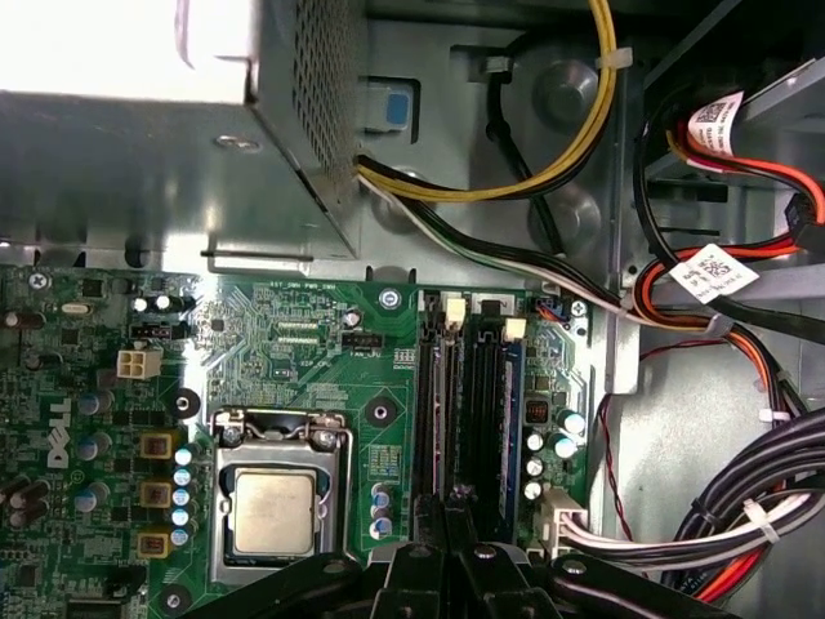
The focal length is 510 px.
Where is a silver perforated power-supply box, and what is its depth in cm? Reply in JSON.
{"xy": [170, 123], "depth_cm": 6.1}
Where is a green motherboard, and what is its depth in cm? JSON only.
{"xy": [130, 370], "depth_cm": 18.1}
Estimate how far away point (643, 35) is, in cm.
20.5
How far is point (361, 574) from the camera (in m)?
0.100
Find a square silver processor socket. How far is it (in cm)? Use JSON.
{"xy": [273, 502], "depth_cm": 18.9}
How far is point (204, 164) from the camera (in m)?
0.078
